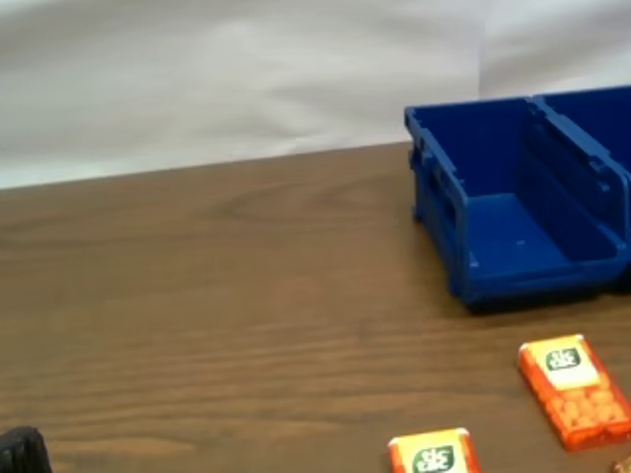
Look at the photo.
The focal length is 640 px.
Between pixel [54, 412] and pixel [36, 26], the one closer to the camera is pixel [54, 412].
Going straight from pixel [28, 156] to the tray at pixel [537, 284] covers 0.48 meters.
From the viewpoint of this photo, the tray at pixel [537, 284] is 0.37 meters away.
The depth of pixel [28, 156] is 0.61 meters.
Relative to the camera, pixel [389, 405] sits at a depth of 0.34 meters.
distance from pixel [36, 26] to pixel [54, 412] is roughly 0.35 meters
